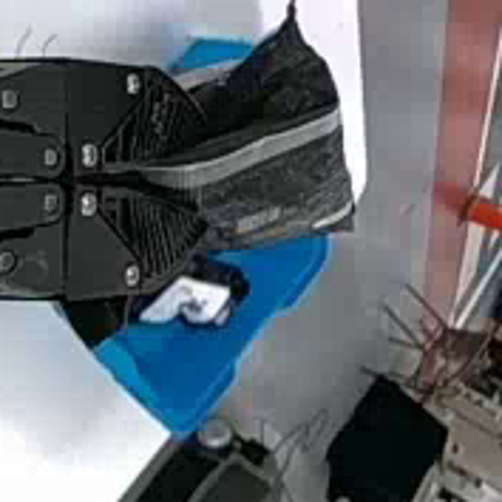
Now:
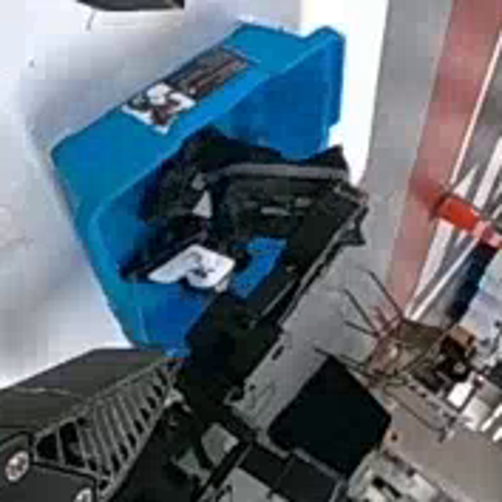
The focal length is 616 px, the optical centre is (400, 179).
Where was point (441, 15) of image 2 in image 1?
[437, 18]
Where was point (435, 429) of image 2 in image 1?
[495, 436]
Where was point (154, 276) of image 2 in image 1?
[146, 316]
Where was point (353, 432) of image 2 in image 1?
[411, 449]
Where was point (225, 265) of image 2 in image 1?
[220, 294]
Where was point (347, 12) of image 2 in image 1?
[314, 16]
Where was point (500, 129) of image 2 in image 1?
out of view
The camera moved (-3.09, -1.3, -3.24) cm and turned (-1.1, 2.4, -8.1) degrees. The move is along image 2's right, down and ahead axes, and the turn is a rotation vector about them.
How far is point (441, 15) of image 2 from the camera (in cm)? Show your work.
Same point in image 1: (437, 18)
Lens distortion: small
Without the rotation = (437, 18) rotated by (1.1, -2.4, 8.1) degrees = (435, 11)
Disparity in x = 435 - 441 = -6 px, too small to triangulate
Depth ≈ 297.0 cm
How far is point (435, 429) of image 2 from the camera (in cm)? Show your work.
Same point in image 1: (495, 436)
Lens distortion: small
Without the rotation = (495, 436) rotated by (1.1, -2.4, 8.1) degrees = (432, 430)
Disparity in x = 432 - 435 = -3 px, too small to triangulate
Depth ≈ 790.4 cm
